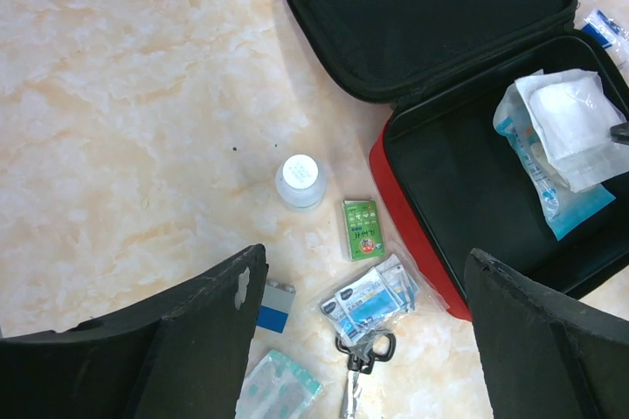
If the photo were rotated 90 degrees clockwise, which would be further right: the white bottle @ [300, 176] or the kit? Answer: The kit.
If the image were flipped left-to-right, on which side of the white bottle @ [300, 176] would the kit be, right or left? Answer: Left.
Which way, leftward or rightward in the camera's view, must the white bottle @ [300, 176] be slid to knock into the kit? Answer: Rightward.
